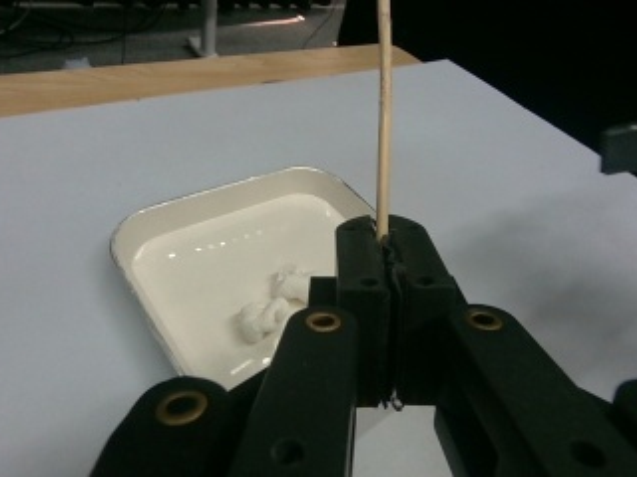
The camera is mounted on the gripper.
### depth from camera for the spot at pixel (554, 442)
about 4.7 cm

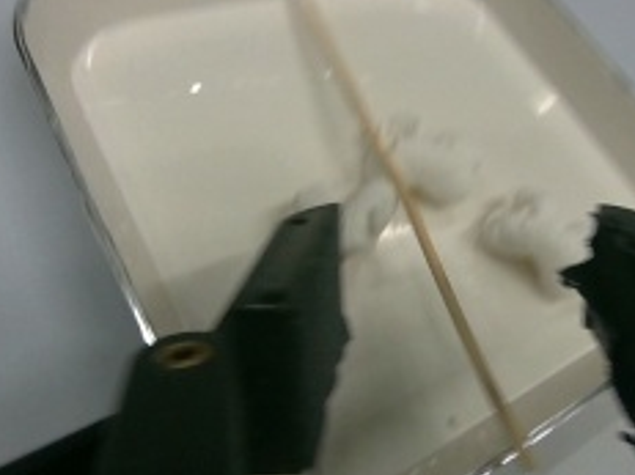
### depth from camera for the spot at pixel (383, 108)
about 17.2 cm

